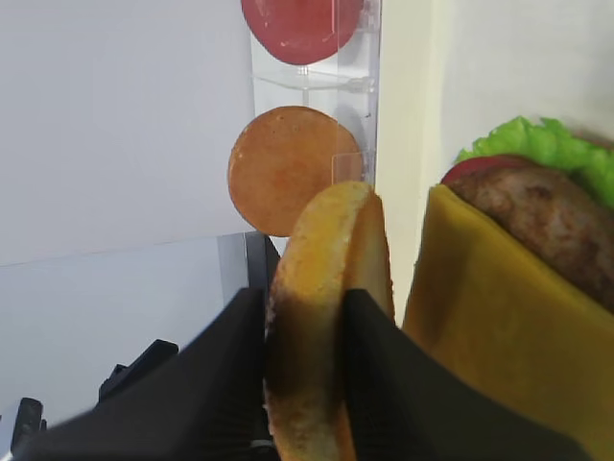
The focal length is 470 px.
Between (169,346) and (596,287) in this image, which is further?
(169,346)

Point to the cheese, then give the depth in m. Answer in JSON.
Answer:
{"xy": [489, 307], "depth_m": 0.148}

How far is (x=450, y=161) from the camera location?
0.783 feet

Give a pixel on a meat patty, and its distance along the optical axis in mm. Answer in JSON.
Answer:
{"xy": [547, 216], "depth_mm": 129}

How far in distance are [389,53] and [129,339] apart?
1.201 meters

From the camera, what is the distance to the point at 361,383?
0.312ft

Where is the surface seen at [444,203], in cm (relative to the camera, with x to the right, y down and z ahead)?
(4.7, -0.4, 16.2)

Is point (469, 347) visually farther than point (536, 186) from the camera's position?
Yes

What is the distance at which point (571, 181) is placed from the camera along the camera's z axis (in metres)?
0.133

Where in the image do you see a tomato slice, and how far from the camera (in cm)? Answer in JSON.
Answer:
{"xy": [480, 166], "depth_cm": 16.2}

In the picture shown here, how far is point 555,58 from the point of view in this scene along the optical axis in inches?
6.65

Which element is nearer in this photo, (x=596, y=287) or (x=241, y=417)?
(x=241, y=417)

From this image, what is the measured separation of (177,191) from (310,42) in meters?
0.517

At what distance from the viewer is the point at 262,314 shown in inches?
4.32

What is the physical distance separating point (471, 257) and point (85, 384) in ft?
4.342

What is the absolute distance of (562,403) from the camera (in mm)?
126

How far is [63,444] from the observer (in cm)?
5.3

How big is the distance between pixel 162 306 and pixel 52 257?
56.4 cm

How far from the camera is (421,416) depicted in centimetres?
6.3

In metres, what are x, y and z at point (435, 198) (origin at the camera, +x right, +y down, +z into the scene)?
(0.044, -0.006, 0.166)
